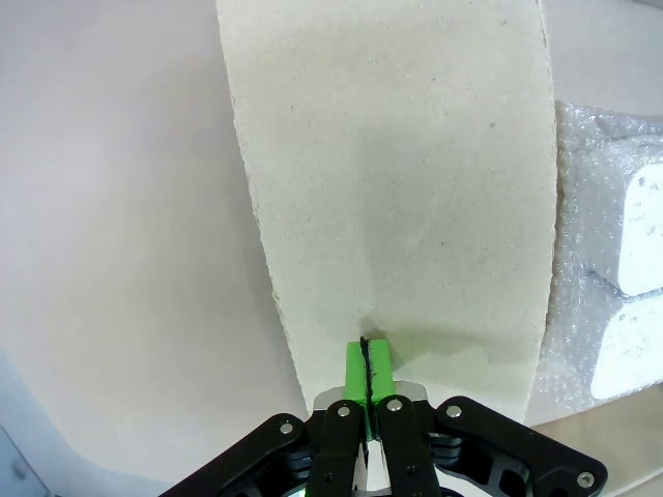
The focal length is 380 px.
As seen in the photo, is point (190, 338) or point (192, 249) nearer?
point (192, 249)

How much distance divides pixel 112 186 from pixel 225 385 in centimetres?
17.4

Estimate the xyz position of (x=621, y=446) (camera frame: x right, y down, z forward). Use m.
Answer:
(0.260, 0.172, 0.227)

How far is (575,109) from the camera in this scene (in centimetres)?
17.9

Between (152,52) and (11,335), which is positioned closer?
(152,52)

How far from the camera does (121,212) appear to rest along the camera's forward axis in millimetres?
229

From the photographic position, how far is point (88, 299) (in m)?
0.262

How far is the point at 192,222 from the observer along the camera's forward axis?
0.748 feet

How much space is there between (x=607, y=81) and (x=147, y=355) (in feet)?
1.279

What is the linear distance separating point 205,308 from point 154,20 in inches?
7.64

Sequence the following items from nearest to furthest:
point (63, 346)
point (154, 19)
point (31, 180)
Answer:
point (154, 19) → point (31, 180) → point (63, 346)

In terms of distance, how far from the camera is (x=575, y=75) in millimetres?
171

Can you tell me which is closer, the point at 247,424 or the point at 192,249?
the point at 192,249

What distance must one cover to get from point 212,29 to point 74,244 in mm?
187

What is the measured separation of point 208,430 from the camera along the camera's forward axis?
0.309m

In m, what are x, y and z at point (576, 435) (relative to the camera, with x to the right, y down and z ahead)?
(0.225, 0.165, 0.259)

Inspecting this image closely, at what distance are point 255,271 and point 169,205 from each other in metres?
0.071

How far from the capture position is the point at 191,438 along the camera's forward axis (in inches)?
12.49

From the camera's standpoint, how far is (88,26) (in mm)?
178

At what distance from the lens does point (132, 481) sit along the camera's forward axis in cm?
37.7

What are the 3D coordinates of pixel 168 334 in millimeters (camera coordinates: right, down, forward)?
(-123, 63, 267)

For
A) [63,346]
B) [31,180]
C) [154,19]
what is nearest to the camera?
[154,19]

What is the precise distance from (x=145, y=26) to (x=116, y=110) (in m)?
0.057
